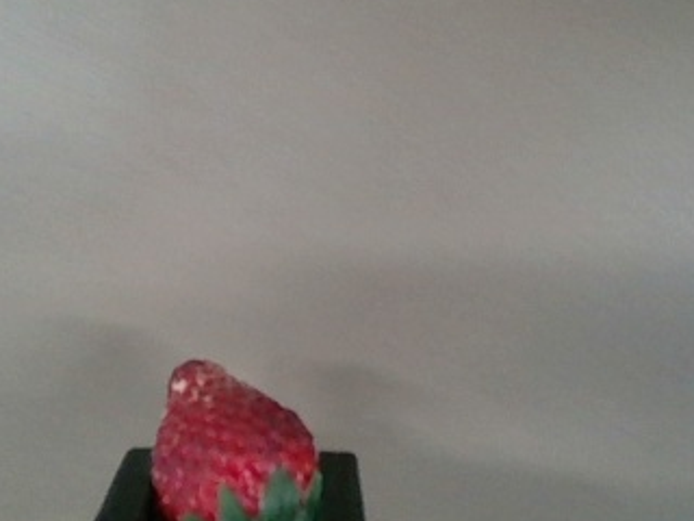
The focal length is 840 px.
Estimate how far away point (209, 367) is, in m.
0.163
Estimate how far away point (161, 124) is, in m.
0.194
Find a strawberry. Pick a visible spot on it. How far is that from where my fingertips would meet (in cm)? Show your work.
Where the fingertips would meet: pixel (245, 502), depth ≈ 16.4 cm
Strawberry: pixel (235, 459), depth ≈ 14.2 cm
Forward = object depth - fingertip depth = 14.2 - 16.4 = -2.2 cm
Right of the fingertips ≈ 0.0 cm
Down from the fingertips ≈ -1.5 cm
Distance = sqrt(forward^2 + right^2 + down^2) = sqrt((-2.2)^2 + 0.0^2 + (-1.5)^2) = 2.7 cm
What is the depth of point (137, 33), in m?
0.193
